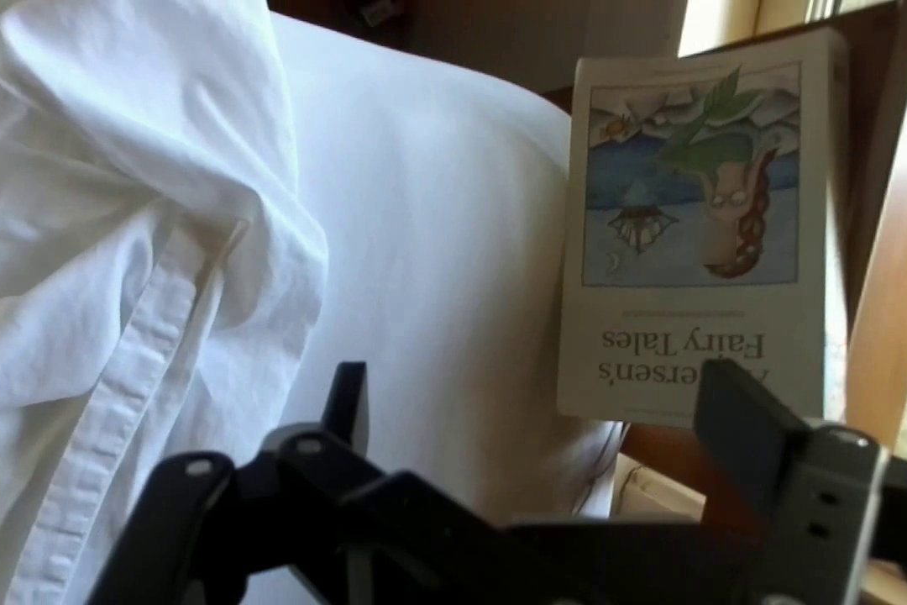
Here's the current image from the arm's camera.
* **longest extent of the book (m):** 0.197
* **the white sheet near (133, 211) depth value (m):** 0.233
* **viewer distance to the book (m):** 0.325
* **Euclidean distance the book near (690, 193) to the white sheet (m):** 0.269
